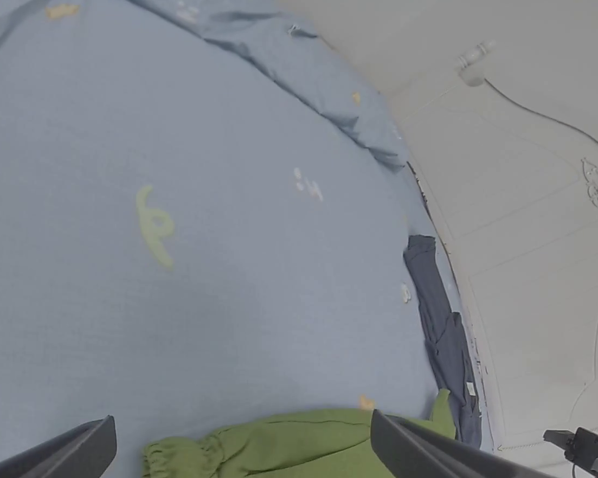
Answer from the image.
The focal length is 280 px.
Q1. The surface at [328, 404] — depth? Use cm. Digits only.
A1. 18.7

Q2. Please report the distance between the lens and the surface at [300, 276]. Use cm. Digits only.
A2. 22.8

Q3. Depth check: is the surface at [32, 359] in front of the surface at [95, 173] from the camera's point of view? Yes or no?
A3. yes

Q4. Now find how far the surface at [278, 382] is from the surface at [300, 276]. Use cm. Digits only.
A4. 9.0

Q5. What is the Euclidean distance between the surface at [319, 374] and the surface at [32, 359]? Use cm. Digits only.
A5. 17.9

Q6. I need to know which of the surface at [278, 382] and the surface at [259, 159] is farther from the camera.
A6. surface at [259, 159]

